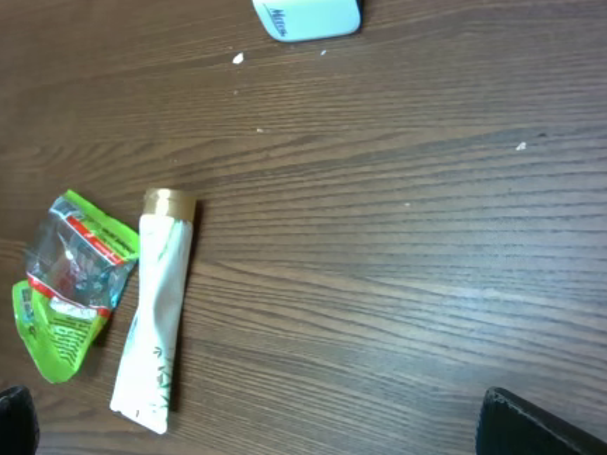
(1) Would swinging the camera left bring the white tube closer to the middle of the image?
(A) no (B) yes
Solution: (B) yes
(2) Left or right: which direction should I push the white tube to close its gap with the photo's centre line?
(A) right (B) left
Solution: (A) right
